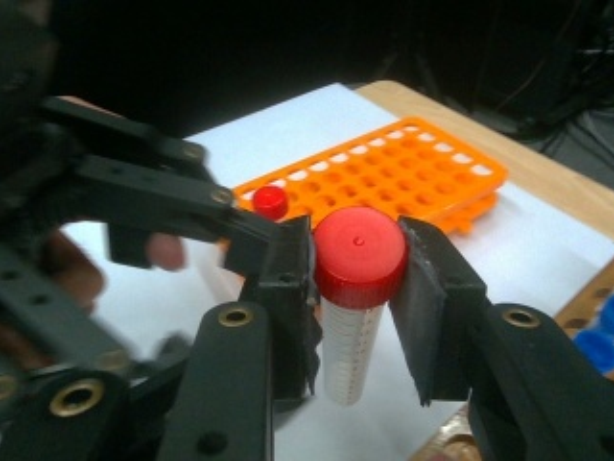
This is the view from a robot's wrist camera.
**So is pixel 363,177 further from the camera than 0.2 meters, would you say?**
yes

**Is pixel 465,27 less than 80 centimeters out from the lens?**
no

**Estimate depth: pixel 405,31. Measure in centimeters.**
approx. 145.5 centimeters

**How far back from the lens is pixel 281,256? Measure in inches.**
approx. 2.8 inches

